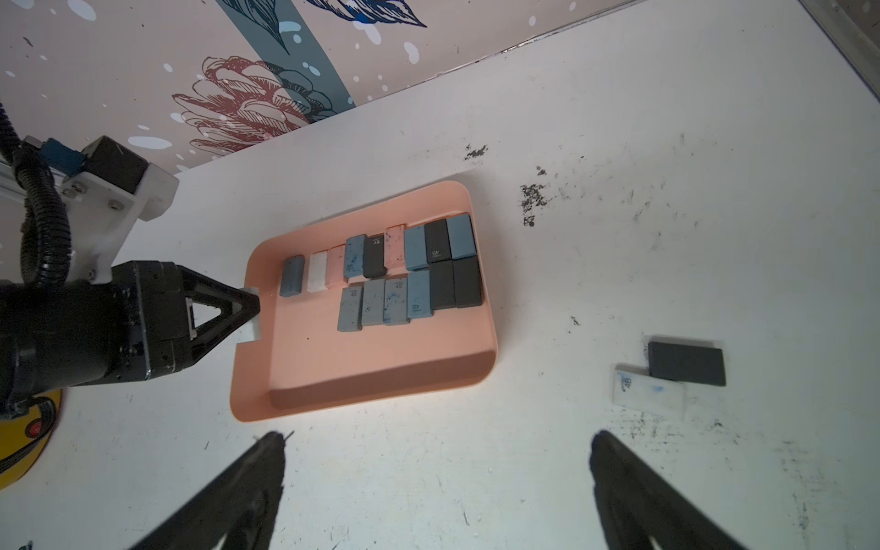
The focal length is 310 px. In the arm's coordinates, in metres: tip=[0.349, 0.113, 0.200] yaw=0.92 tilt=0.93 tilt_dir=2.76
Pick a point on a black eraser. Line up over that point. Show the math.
Black eraser: pixel (685, 362)
Going straight down, the gripper lands at: (513, 431)
Offset right in the image ≈ 0.131 m
Offset up in the image ≈ 0.046 m
Image right, in the arm's axes = (cos(yaw), sin(yaw)) = (cos(0.92), sin(0.92)) = (0.606, 0.796)
Image up, in the arm's axes = (-sin(yaw), cos(yaw)) = (-0.796, 0.606)
Move = offset right · image right + offset up · image up = 0.131 · (0.606, 0.796) + 0.046 · (-0.796, 0.606) = (0.043, 0.132) m
Target = tip + move = (0.349, 0.113) + (0.043, 0.132) = (0.392, 0.245) m
Length of the move = √(0.043² + 0.132²) = 0.139 m
Already lined up (within 0.02 m)? 0.139 ≥ 0.02, so no
